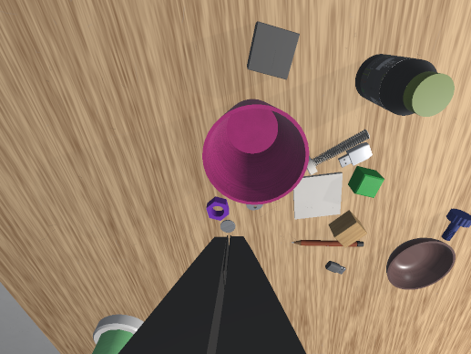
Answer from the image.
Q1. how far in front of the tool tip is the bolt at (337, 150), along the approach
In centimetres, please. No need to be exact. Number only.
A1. 19

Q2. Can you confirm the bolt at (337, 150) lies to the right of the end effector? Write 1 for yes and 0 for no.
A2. 1

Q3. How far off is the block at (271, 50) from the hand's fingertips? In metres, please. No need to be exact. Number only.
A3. 0.19

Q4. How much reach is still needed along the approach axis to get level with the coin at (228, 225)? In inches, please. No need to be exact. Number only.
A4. 8

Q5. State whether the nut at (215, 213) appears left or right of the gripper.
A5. left

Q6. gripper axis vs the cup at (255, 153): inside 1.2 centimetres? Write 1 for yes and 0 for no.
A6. 0

